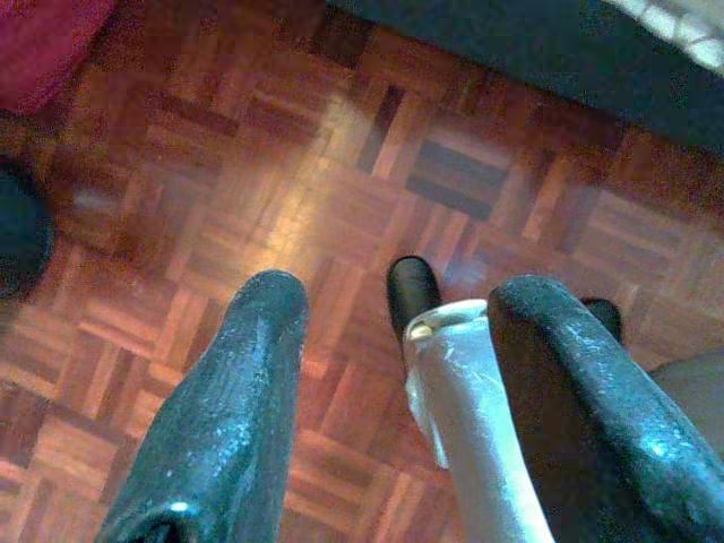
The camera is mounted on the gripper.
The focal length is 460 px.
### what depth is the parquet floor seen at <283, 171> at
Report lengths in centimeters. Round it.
67 cm.

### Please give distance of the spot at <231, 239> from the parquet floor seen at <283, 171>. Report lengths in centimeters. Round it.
13 cm.

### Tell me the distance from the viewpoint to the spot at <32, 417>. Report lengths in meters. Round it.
0.73 m.

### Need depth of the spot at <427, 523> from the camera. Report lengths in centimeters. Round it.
70 cm.

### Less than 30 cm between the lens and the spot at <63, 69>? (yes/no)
No.

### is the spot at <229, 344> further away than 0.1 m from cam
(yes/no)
No.

